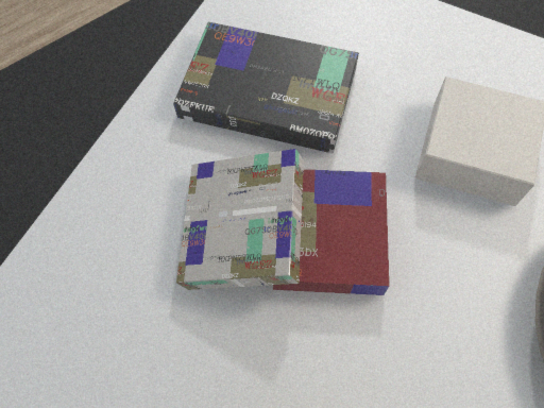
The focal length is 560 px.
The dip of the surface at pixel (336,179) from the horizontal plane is 0 degrees.
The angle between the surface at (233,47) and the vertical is 90 degrees.
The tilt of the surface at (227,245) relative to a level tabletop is 21 degrees.
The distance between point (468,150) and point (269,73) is 5.5 in.
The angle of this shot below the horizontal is 65 degrees.
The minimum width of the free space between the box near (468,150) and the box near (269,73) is 2.2 in.
